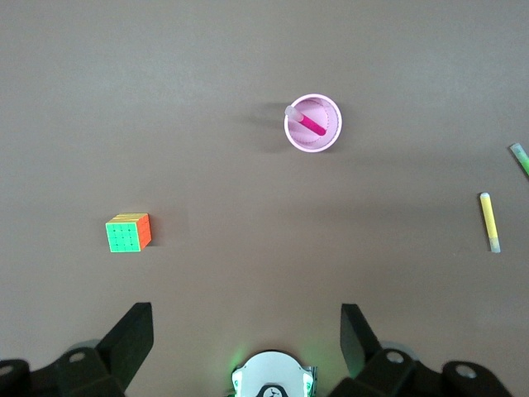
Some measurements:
Align with the pink marker seen at (293, 113): left or right?
right
Gripper vs the pink marker seen at (293, 113) in the camera picture: move up or move down to point straight at it?
up
How far does the TCP still need to travel forward to reach the level of the pink marker seen at (293, 113)?
about 0.35 meters
